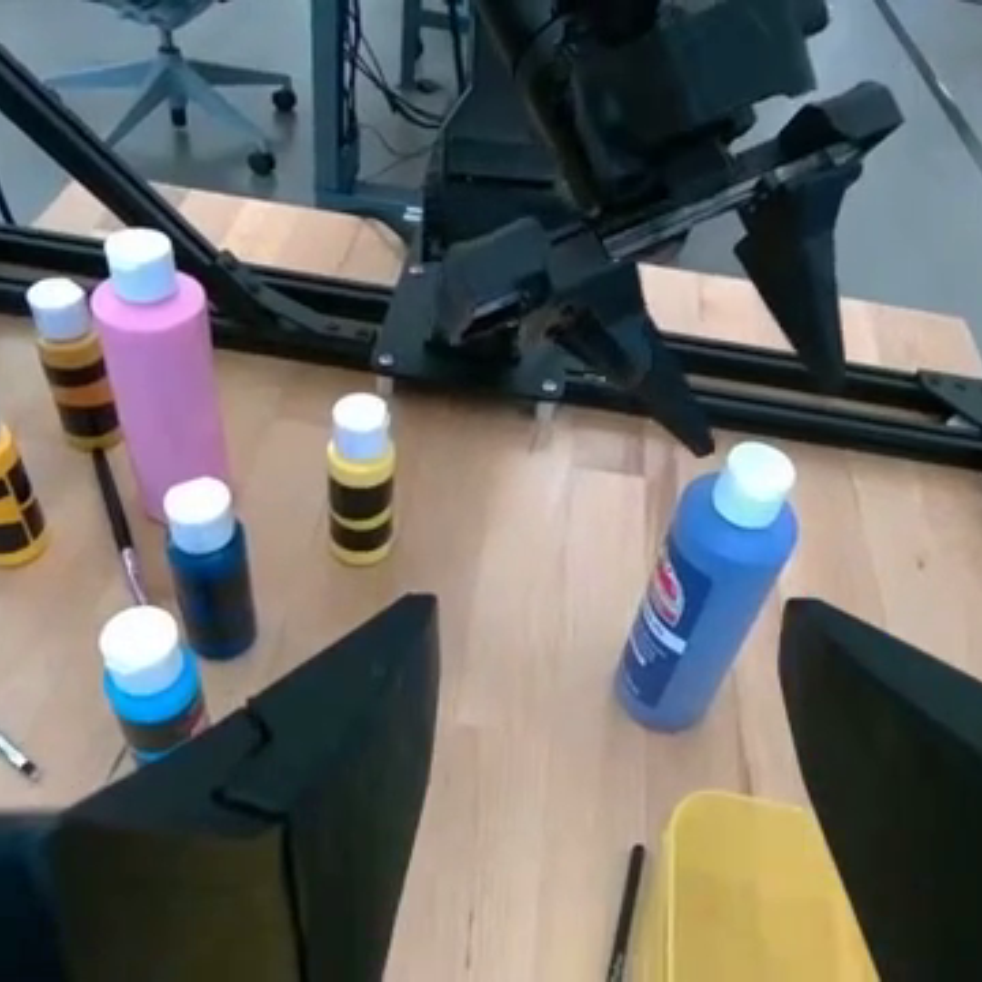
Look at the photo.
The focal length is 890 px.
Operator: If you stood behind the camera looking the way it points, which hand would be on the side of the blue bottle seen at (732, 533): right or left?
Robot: right
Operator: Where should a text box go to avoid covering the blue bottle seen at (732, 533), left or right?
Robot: left
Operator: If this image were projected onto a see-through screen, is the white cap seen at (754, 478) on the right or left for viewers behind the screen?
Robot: left
